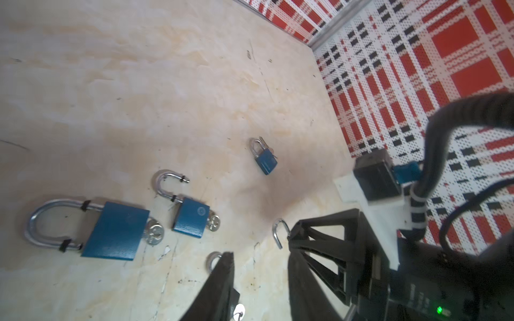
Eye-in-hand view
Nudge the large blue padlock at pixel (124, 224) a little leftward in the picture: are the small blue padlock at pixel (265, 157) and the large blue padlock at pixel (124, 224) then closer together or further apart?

further apart

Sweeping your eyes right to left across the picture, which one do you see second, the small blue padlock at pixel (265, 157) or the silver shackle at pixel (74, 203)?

the silver shackle

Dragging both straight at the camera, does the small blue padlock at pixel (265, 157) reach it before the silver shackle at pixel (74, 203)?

no

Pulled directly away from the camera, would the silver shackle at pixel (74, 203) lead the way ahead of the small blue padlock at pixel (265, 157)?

no

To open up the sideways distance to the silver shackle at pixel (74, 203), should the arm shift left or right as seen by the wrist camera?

right

